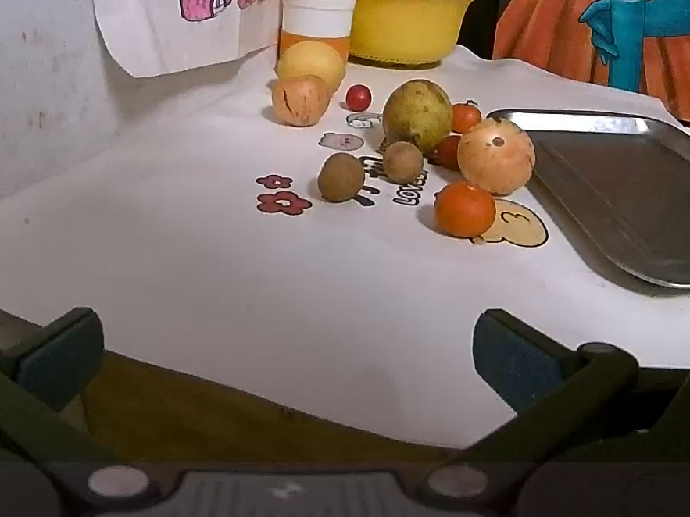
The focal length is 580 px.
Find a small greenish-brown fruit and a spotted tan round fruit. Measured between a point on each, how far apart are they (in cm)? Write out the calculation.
Small greenish-brown fruit: pixel (341, 179), depth ≈ 33.1 cm
Spotted tan round fruit: pixel (493, 155), depth ≈ 34.7 cm
Difference in the image plane ≈ 9.9 cm
Depth difference = 34.7 - 33.1 = 1.6 cm
Distance = √(difference in the image plane² + depth difference²) = √(9.9² + 1.6²) = 10.0 cm
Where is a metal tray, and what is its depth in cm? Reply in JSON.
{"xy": [658, 204], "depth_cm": 35.7}
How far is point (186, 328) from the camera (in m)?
0.218
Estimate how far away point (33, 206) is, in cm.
29.3
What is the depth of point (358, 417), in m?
0.180
